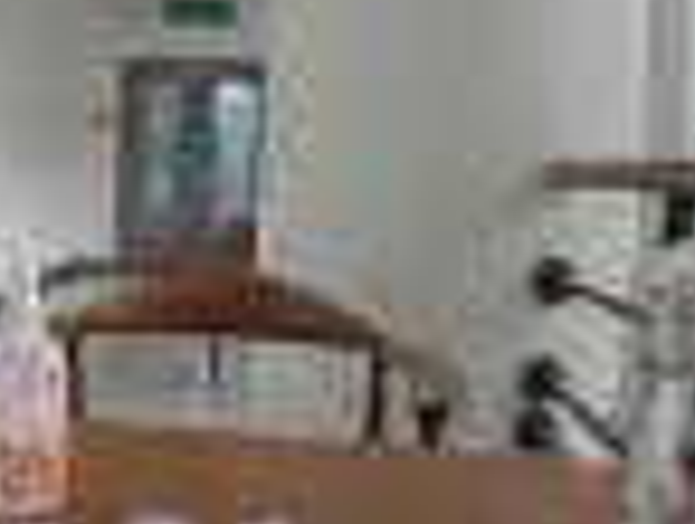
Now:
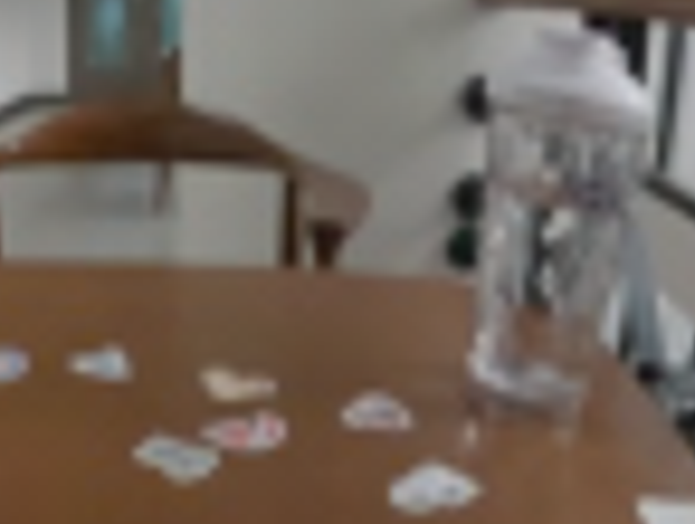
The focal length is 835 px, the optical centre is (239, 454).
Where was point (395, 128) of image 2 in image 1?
[468, 309]
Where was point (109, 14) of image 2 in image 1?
[158, 184]
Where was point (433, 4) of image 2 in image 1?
[507, 185]
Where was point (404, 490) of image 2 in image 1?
out of view
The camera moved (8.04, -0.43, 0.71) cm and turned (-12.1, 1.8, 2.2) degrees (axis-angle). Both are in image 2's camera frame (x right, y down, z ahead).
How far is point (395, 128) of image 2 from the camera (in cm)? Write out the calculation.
Match in image 1: (468, 309)
Lens distortion: too large to triangulate
Estimated depth: about 138.3 cm
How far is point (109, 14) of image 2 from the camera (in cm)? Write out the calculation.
Match in image 1: (158, 184)
Lens distortion: too large to triangulate
Estimated depth: about 644.3 cm
